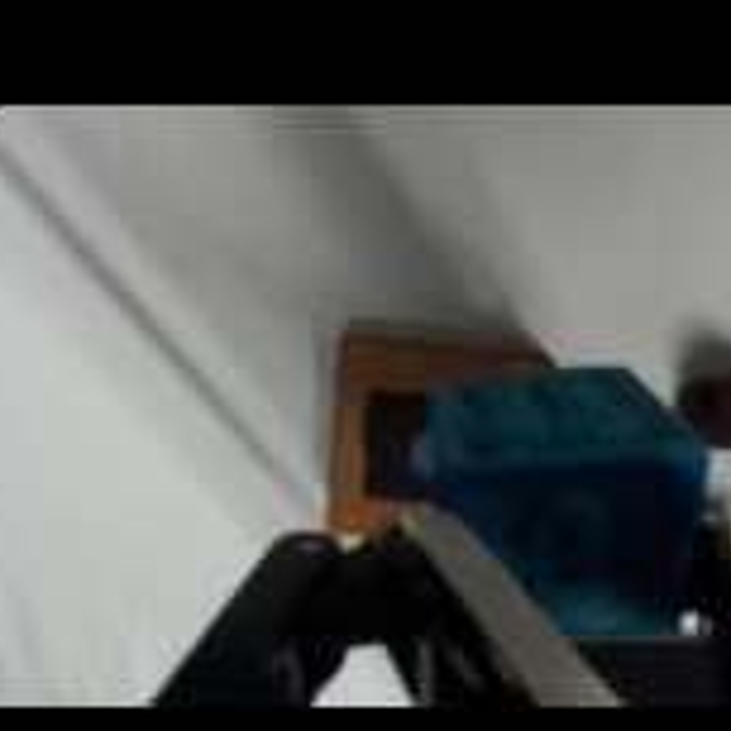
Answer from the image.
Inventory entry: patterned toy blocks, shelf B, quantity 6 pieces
Tell me the distance from the viewpoint to the spot at x=140, y=203. No need to be exact. 26 cm.
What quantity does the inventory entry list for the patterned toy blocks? 6 pieces
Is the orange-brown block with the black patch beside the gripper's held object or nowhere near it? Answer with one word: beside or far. Beside
Of the two, the spot at x=537, y=298 and the spot at x=64, y=499, which one is farther back? The spot at x=64, y=499.
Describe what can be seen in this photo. A gripper with dark parts is at the bottom of the view, close to a teal cube with raised patterns on its faces. Behind the cube is an orange-brown block with a black patch on it, and the background is a pale, whitish surface with soft shadows. Part of a dark object shows at the right edge.
Which would the camera see as farther away: the wooden block at x=384, y=427 or the spot at x=289, y=489? The spot at x=289, y=489.
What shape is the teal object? It is shaped like a cube.
How far from the camera would you say the spot at x=370, y=580 is? No need to be exact. 10 cm.
